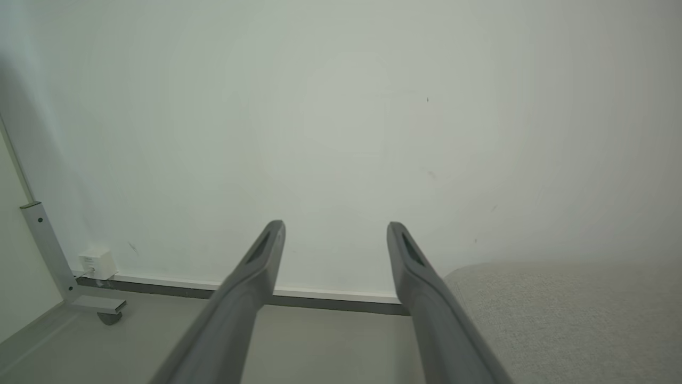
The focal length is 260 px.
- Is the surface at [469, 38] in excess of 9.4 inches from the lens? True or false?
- True.
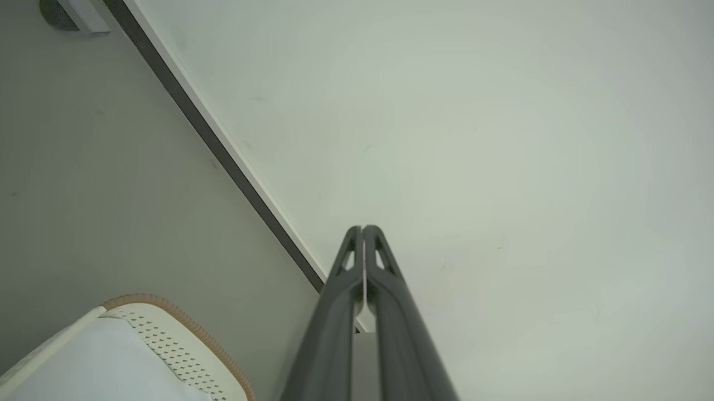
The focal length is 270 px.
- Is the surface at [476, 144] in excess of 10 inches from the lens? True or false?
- True.
